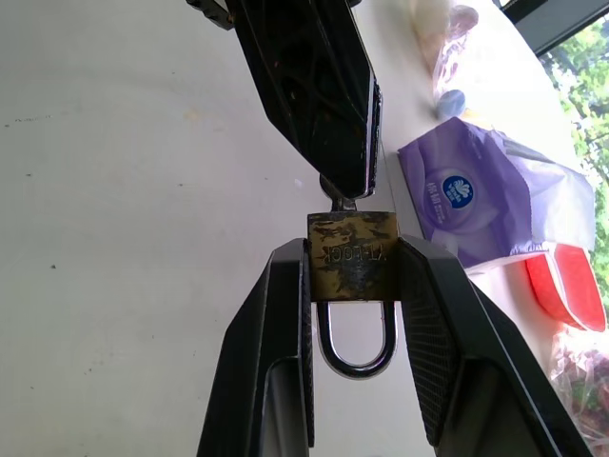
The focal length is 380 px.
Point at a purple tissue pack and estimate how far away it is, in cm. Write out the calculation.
Location: (493, 200)
Edge pixels: (414, 204), (578, 172)
Span in the image = √((578 - 414)² + (204 - 172)²) = 167 px
True span ≈ 12.7 cm
Distance from the camera = focal length × true span / span in the image = 380 × 12.7 / 167 = 28.9 cm
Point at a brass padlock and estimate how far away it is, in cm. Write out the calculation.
Location: (352, 243)
Edge pixels: (352, 211), (353, 300)
Span in the image = √((353 - 352)² + (300 - 211)²) = 89 px
True span ≈ 2.3 cm
Distance from the camera = focal length × true span / span in the image = 380 × 2.3 / 89 = 9.8 cm
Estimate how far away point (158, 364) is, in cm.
15.8
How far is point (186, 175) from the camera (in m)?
0.202
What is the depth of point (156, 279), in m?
0.171
